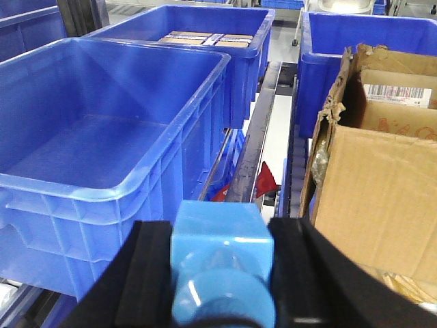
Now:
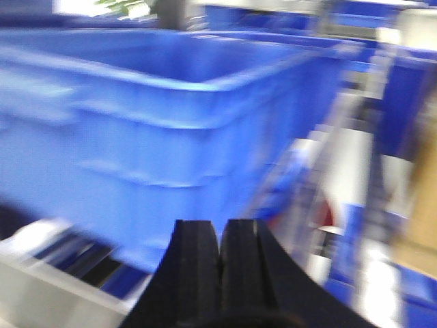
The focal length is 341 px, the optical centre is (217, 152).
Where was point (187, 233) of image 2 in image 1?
on the gripper
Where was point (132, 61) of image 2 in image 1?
[48, 76]
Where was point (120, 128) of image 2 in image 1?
[48, 222]
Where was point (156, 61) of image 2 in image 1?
[73, 69]
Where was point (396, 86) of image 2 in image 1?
[304, 77]
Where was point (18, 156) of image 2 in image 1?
out of view
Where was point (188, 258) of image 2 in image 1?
on the gripper
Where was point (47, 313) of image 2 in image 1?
out of view
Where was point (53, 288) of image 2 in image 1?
out of view
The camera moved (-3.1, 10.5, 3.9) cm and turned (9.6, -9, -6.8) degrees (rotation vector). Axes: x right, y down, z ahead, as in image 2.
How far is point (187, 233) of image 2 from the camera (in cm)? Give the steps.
In image 1: it moves with the camera, so can't triangulate
Estimated depth: about 10.3 cm
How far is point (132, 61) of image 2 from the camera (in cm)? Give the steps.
In image 1: (48, 76)
Lens distortion: small
Without the rotation = (48, 76) rotated by (-9.6, 9, 6.8) degrees = (120, 122)
Parallax in y = 122 - 61 = 61 px
Pixels from centre = 122 - 152 = -30 px
Depth = (focal length * move down - pixels from centre * move ahead) / parallax = (341 * 10.5 - (-30) * 3.9) / 61 = (3580.5 - (-117)) / 61 = 3697.5 / 61 = 60.6 cm
